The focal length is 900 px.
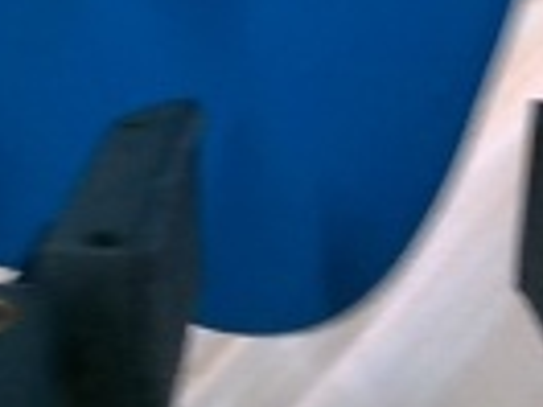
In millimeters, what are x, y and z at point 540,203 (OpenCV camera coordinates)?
(32, 0, 106)

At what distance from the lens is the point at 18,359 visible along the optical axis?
70 mm

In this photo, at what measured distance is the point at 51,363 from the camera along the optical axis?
0.237 ft

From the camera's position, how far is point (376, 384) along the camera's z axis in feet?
0.764

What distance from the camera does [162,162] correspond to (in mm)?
96

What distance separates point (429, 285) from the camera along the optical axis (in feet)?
0.814

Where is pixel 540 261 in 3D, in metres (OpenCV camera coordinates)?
(0.032, 0.007, 0.106)

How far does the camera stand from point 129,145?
101 millimetres

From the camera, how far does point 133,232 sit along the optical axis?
0.270 ft

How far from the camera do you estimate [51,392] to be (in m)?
0.069

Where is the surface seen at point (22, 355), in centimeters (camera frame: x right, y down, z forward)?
(-1.9, 1.2, 7.0)

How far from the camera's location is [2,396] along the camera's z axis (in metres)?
0.066
